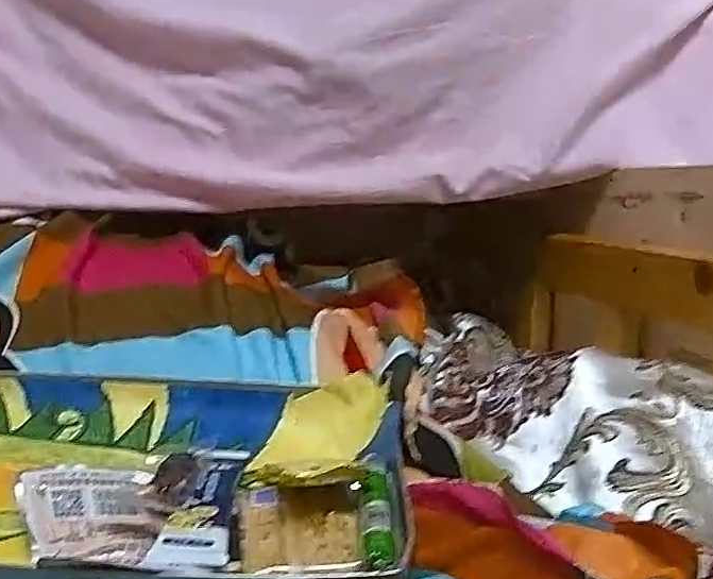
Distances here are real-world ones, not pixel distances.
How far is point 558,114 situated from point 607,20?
0.12m

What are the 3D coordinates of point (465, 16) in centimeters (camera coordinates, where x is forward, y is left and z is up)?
(75.8, -10.8, 27.5)

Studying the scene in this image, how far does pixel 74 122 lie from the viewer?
32.25 inches

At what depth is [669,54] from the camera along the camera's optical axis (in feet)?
2.40

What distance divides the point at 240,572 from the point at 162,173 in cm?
49.1

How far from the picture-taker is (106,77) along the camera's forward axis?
82.8cm

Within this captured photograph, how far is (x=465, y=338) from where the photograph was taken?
0.72 m

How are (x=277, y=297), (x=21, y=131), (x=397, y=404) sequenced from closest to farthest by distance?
(x=397, y=404) → (x=277, y=297) → (x=21, y=131)

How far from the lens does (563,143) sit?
74.0 cm

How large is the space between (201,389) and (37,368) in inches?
5.88

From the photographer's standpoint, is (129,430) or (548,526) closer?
(548,526)

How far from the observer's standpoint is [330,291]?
0.80 meters

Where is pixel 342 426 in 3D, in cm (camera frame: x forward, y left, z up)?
(59.5, 1.0, -10.3)

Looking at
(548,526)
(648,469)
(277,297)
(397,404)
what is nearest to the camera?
(548,526)

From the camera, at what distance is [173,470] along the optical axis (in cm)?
50.9

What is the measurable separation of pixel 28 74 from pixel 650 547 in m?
0.82

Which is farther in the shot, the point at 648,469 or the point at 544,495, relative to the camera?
the point at 544,495

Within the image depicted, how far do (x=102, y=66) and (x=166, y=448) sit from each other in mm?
472

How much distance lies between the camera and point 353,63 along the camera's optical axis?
763 millimetres

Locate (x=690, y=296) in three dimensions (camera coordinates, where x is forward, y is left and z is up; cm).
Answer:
(53.9, -24.0, 0.1)

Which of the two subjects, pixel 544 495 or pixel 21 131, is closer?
pixel 544 495

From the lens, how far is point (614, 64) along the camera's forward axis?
2.402 ft

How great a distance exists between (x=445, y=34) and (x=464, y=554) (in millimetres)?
533
